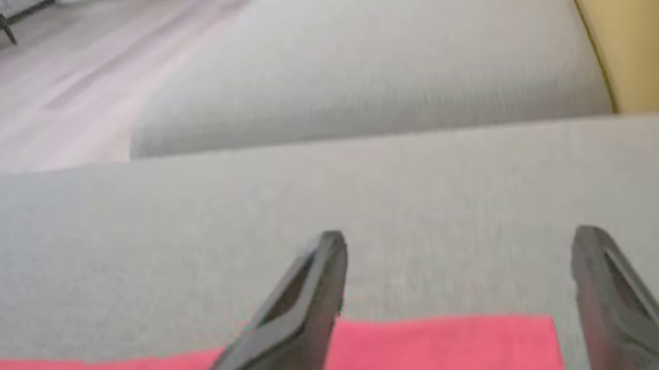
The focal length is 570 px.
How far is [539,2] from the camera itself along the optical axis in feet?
2.332

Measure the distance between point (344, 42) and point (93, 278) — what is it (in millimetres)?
429

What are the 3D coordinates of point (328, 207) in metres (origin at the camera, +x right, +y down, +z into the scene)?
(0.000, 0.014, 0.362)

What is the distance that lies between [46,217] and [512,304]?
356 millimetres

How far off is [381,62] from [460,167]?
0.298 m

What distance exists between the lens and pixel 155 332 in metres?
0.301

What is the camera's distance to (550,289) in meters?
0.250

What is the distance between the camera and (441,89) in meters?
0.582

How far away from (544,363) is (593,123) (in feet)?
0.851

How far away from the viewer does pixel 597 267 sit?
0.089 m

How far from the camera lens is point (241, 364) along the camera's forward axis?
8.1cm

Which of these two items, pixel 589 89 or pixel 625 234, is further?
pixel 589 89

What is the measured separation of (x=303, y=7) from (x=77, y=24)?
8.153 feet

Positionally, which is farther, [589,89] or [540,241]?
[589,89]

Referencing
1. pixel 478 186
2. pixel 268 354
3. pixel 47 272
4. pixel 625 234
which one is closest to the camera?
pixel 268 354

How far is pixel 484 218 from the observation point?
30.8 centimetres

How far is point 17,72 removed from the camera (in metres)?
2.444

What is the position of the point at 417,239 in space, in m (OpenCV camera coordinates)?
(0.048, 0.030, 0.306)

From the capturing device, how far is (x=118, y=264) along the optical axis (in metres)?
0.367

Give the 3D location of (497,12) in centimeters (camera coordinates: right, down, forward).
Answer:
(21.0, -21.9, 68.7)

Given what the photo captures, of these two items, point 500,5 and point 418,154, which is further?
point 500,5

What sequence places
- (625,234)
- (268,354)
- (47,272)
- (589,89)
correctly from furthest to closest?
(589,89), (47,272), (625,234), (268,354)

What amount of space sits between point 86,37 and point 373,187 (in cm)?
267.5
